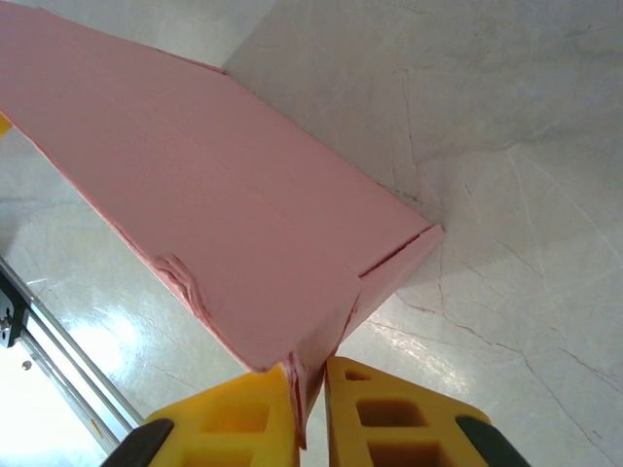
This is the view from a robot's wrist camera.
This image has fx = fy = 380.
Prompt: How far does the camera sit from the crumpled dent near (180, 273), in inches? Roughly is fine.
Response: Around 3 inches.

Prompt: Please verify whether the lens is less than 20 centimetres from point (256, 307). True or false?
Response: True

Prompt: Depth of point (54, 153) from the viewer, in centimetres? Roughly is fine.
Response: 9 centimetres, roughly.

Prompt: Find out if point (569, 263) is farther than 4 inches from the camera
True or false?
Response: True

